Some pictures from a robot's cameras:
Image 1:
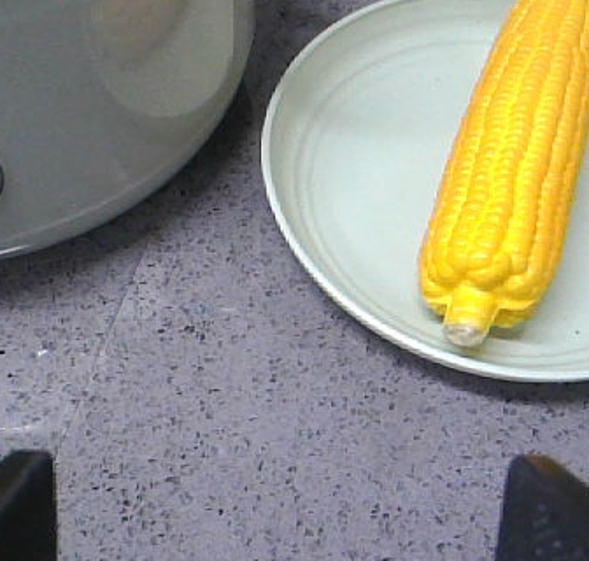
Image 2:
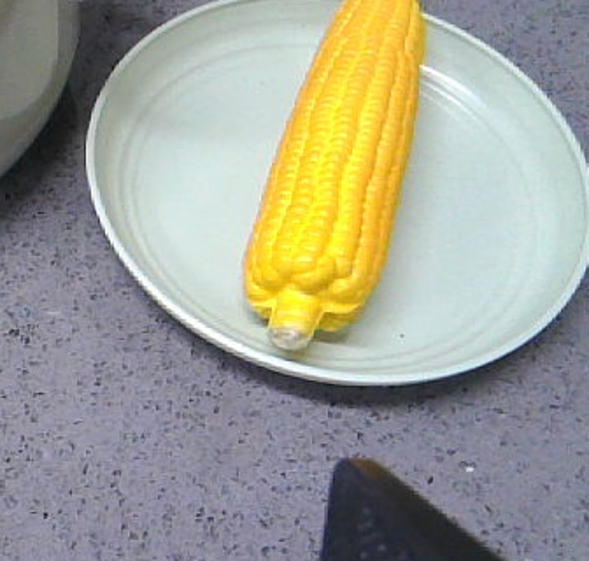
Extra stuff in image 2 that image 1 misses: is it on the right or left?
Right
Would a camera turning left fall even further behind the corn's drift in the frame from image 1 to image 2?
No
